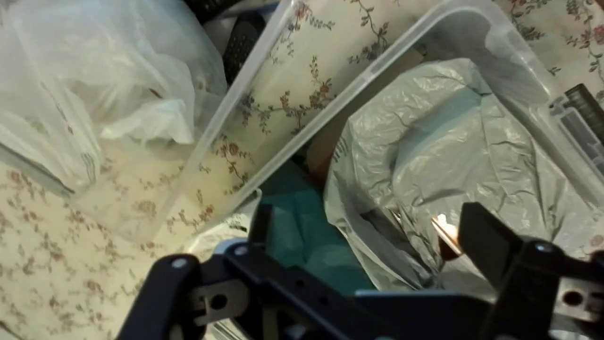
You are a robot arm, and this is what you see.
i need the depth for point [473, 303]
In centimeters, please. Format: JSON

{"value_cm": 9.2}

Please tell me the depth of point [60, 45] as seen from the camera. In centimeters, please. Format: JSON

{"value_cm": 41.3}

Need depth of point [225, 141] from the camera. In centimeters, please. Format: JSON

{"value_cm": 67.0}

